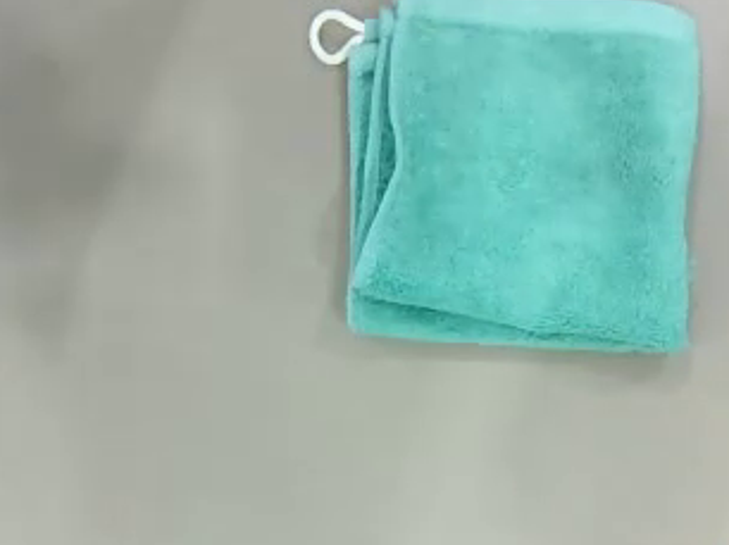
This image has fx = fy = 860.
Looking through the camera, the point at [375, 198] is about 443 mm away.
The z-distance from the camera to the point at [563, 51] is 428 mm.
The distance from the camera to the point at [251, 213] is 462 mm.
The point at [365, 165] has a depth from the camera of 445 mm.
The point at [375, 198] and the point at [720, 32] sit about 215 mm from each other.
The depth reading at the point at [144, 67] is 481 mm.
